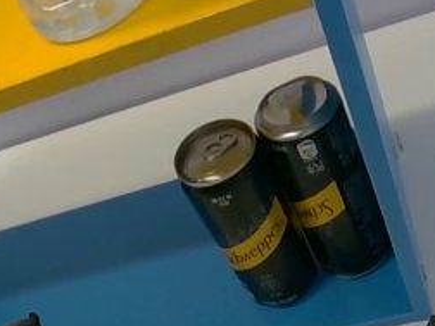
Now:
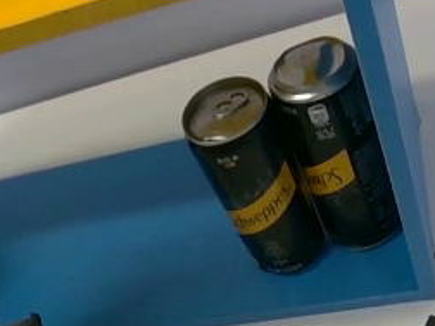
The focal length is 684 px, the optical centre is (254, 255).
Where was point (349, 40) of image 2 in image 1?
[332, 78]
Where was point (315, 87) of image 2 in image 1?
[300, 124]
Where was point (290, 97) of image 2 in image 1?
[278, 136]
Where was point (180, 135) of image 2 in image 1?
[173, 177]
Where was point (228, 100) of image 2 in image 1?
[218, 142]
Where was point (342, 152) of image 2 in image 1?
[332, 184]
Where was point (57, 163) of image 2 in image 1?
[55, 202]
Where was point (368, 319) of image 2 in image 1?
out of view
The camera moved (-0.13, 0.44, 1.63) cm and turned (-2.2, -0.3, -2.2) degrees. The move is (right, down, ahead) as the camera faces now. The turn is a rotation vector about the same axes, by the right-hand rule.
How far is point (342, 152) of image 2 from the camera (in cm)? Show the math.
Same point in image 1: (332, 184)
Lens distortion: small
Without the rotation = (332, 184) rotated by (2.2, 0.3, 2.2) degrees = (339, 160)
Shift in y = 160 - 152 = 8 px, too small to triangulate
Depth by eye ~ 40.9 cm
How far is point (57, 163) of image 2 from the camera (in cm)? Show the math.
Same point in image 1: (55, 202)
Lens distortion: small
Without the rotation = (55, 202) rotated by (2.2, 0.3, 2.2) degrees = (61, 168)
Shift in y = 168 - 163 = 5 px, too small to triangulate
Depth by eye ~ 68.4 cm
